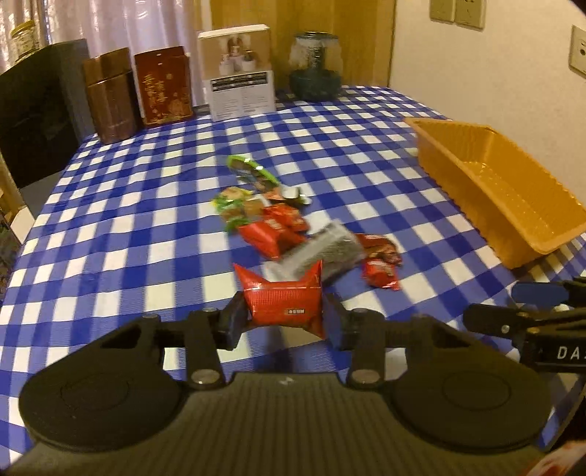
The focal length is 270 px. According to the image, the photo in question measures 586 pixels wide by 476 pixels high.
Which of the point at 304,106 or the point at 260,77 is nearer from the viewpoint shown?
the point at 260,77

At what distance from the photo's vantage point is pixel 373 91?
0.665 m

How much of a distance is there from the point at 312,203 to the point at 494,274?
0.220m

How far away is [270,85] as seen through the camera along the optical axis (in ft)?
1.613

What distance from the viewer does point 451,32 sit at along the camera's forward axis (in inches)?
16.58

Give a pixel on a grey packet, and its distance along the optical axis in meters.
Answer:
(326, 249), 0.231 meters

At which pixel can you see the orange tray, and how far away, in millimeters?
[512, 219], 185 millimeters

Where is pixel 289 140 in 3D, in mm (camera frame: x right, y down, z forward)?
(8, -150, 432)

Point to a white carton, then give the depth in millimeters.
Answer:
[240,80], 469 millimeters

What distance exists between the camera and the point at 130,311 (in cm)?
20.5

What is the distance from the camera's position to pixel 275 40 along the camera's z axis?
54.6cm

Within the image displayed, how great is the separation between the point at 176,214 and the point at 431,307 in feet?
0.924

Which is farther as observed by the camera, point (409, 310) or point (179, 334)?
point (409, 310)

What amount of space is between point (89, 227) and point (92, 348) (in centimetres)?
29.7

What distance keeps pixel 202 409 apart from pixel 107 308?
0.702 ft

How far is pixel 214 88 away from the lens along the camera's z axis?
47.0cm

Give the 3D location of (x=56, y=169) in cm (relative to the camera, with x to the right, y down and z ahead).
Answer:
(-69.5, -18.9, 60.5)

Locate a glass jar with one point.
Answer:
(316,66)

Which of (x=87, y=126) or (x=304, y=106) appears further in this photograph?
(x=87, y=126)

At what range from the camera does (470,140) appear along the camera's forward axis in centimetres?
36.4

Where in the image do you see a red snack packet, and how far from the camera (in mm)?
(284,302), 143 mm

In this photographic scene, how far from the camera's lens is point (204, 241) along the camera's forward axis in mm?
270

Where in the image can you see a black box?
[36, 110]
